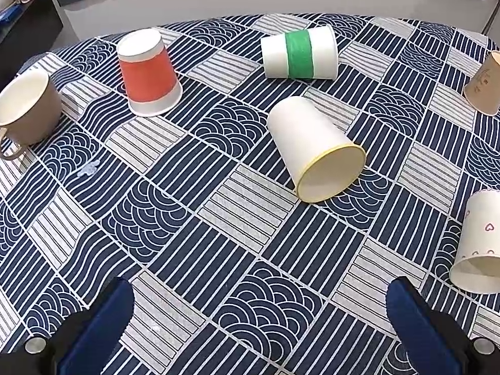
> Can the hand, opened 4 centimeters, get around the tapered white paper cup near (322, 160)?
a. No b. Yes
a. No
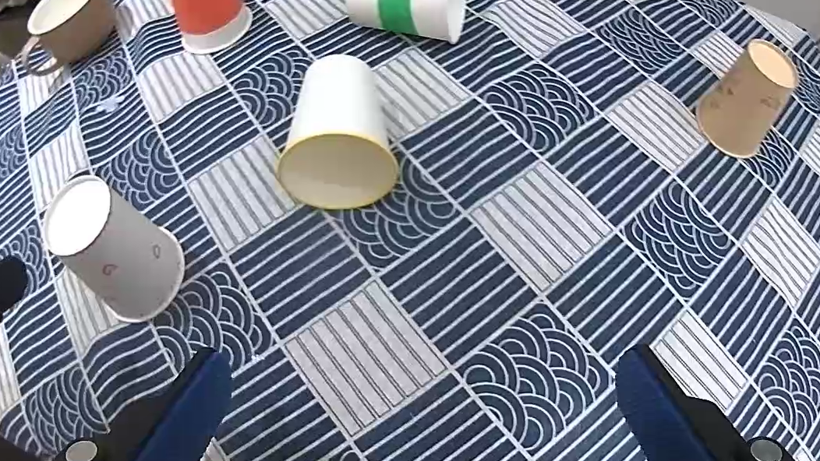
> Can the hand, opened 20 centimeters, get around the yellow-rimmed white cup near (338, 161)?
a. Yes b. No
a. Yes
